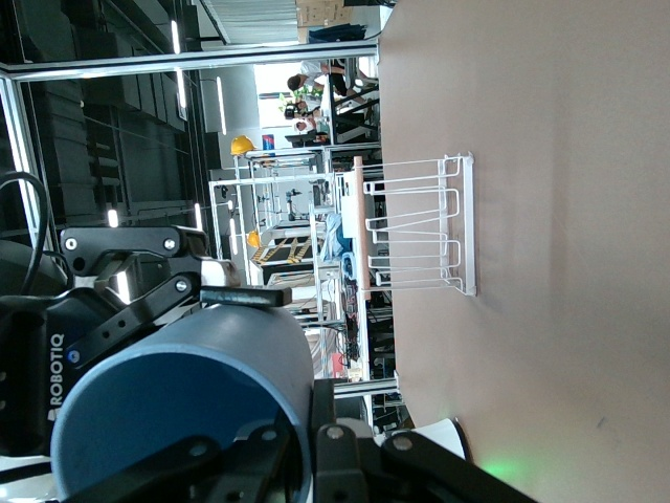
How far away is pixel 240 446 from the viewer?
11.5 centimetres

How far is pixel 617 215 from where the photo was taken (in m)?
0.35

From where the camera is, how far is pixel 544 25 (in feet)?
1.41

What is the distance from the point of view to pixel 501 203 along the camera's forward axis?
0.57 metres

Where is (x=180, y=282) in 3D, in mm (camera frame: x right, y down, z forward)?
(-86, 16, 222)

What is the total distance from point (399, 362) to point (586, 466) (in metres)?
1.10

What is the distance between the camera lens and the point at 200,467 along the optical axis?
0.10m

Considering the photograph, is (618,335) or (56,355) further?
(618,335)

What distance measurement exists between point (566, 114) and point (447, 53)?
15.25 inches

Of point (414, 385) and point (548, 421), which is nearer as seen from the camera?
point (548, 421)

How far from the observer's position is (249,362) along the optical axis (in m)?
0.12

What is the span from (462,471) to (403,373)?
4.618 feet

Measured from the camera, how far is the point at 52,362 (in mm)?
220

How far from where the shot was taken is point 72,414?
0.429 ft

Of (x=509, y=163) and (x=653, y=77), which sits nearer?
(x=653, y=77)

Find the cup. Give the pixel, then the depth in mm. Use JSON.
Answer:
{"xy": [177, 403], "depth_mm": 179}

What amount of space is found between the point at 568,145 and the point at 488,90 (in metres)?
0.21

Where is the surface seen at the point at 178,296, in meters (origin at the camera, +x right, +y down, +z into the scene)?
(-0.086, 0.023, 0.219)
